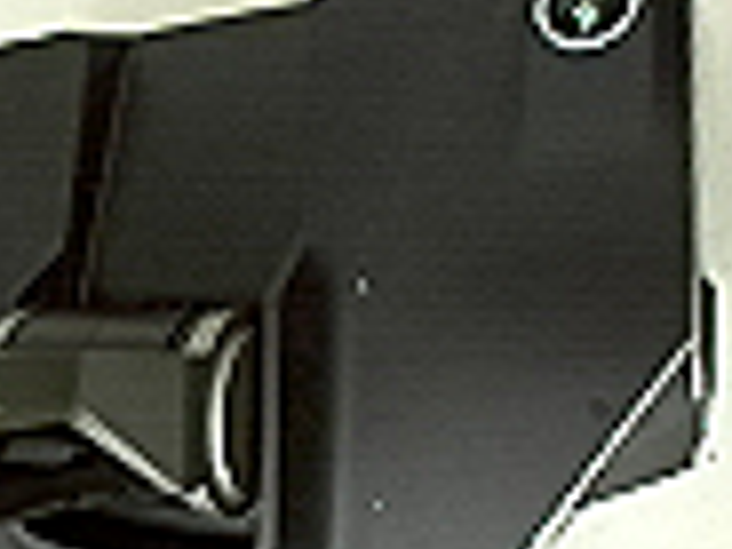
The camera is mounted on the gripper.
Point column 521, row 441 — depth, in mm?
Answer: 410mm
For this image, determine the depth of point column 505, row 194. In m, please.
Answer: 0.439m
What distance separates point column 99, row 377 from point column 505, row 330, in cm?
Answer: 22.8cm
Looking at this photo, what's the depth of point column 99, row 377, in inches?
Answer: 12.3in
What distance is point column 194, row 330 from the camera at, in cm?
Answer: 39.3cm
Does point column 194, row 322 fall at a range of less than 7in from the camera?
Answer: nope
